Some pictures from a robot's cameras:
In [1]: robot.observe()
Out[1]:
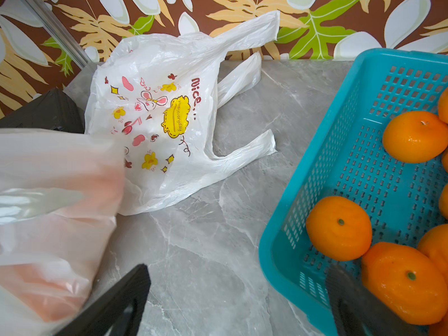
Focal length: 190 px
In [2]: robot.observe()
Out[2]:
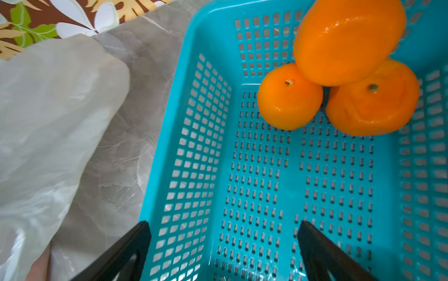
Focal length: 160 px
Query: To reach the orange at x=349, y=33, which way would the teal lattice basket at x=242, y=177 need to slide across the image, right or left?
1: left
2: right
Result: 2
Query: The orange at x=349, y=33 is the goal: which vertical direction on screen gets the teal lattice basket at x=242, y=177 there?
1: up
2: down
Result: 1
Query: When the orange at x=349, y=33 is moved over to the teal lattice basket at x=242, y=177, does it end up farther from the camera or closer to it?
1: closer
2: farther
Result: 2
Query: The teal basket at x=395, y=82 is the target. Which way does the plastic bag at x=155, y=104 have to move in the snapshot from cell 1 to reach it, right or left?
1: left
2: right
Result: 2
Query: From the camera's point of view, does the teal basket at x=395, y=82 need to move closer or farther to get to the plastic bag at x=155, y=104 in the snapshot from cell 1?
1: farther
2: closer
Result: 1
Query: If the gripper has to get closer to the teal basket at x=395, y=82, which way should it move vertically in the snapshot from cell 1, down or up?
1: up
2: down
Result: 1
